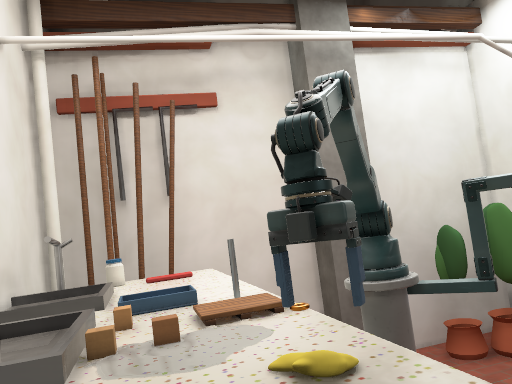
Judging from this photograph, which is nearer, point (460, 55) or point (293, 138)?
point (293, 138)

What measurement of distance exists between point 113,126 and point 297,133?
2475 mm

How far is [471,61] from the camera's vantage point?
3617 mm

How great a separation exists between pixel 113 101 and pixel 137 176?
0.601m

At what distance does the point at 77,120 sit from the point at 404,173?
240.7cm

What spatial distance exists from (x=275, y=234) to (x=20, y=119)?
201.1 cm

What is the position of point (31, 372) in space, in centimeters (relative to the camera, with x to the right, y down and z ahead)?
(-34.3, 27.6, 64.9)

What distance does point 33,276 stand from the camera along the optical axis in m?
2.060

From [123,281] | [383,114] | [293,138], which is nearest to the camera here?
[293,138]

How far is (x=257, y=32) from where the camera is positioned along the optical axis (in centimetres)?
273.9

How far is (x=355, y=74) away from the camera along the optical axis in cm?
302.9

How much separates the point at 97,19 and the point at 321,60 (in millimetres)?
1495

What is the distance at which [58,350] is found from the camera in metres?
0.693

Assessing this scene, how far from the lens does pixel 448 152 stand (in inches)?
137.66

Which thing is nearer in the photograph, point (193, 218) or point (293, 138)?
point (293, 138)

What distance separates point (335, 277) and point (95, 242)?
158.1 cm

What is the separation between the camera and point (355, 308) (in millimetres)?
2835

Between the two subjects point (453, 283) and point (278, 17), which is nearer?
point (453, 283)

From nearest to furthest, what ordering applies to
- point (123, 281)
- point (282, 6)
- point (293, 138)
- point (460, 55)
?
point (293, 138) < point (123, 281) < point (282, 6) < point (460, 55)

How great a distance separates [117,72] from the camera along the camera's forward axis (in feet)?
9.441

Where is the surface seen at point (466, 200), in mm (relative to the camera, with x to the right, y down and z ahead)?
(482, 19, 973)

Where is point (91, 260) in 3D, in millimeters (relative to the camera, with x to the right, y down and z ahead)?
(-963, 401, 2487)

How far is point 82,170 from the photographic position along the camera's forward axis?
2.518 meters
